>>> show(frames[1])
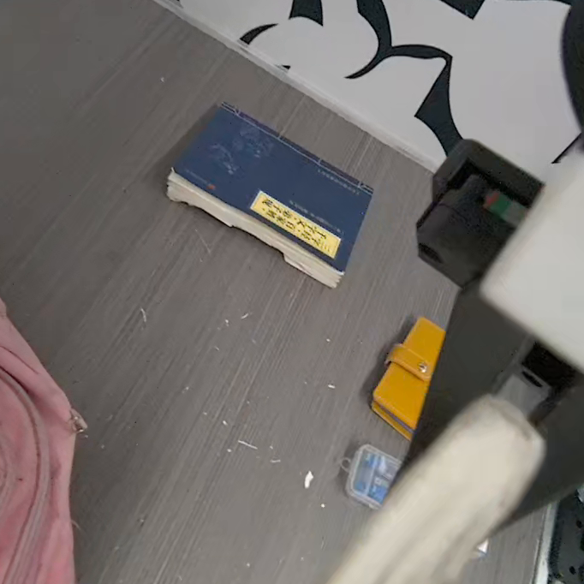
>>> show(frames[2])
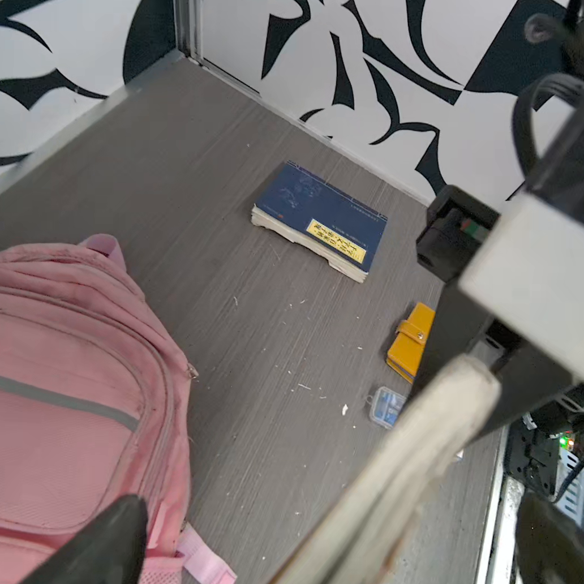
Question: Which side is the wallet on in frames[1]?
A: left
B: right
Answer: B: right

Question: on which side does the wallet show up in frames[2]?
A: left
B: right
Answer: B: right

